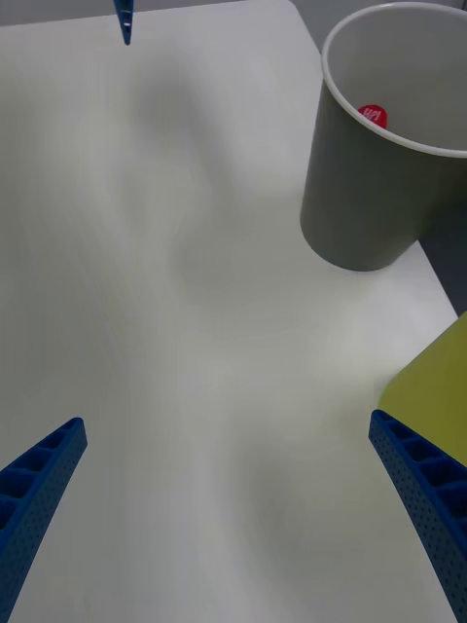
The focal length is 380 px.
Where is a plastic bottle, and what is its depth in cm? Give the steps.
Position in the image: (372, 115)
Endpoints: (364, 106), (387, 121)
Span in pixels = √((387 − 364)² + (121 − 106)²) = 27 px
True span ≈ 2.4 cm
Distance = focal length × true span / span in pixels = 380 × 2.4 / 27 = 33.8 cm
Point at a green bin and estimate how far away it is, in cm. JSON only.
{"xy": [439, 375], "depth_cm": 28.9}
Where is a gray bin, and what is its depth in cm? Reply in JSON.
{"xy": [355, 209], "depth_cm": 40.5}
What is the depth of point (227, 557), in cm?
38.0
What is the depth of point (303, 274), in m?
0.516
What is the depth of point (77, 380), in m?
0.445
